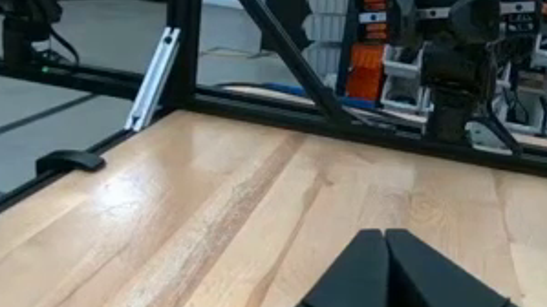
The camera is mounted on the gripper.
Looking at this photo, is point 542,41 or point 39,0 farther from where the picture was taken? Point 542,41.
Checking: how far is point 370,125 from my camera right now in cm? 74.0 cm.
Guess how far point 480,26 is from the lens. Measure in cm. 54.1 cm.
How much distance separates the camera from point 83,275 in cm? 41.5 cm.
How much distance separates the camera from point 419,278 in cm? 8.1 cm.
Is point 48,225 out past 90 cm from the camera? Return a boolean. False
